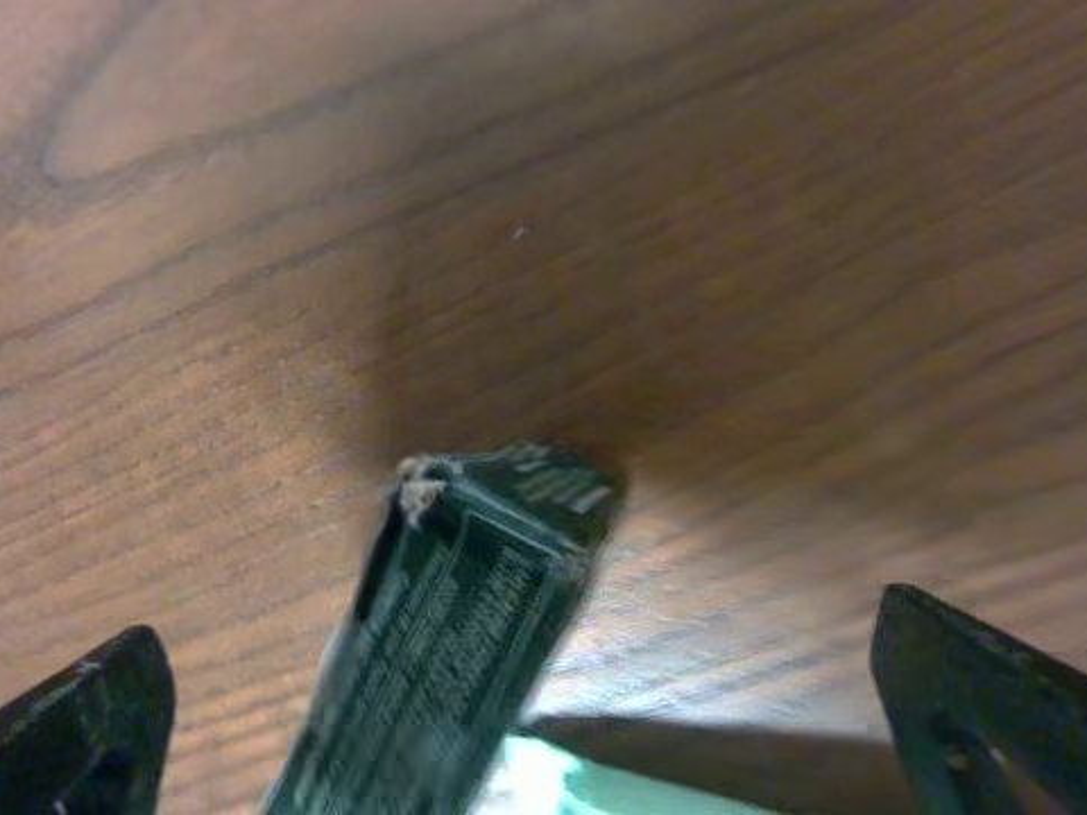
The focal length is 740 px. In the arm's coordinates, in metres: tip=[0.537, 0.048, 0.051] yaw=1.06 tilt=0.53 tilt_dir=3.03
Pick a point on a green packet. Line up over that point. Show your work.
Green packet: at (497, 521)
Spot straight below the gripper: (497, 674)
Offset right in the picture ≈ 0.001 m
Offset up in the picture ≈ 0.021 m
Picture right, in the arm's axes = (cos(yaw), sin(yaw)) = (cos(1.06), sin(1.06)) = (0.489, 0.872)
Picture up, in the arm's axes = (-sin(yaw), cos(yaw)) = (-0.872, 0.489)
Move = offset right × picture right + offset up × picture up = 0.001 × (0.489, 0.872) + 0.021 × (-0.872, 0.489) = (-0.018, 0.011) m
Goal = tip + move = (0.537, 0.048) + (-0.018, 0.011) = (0.519, 0.059) m
Length of the move = √((-0.018)² + 0.011²) = 0.021 m
Lined up before the move (within 0.02 m)? 0.021 ≥ 0.02, so no
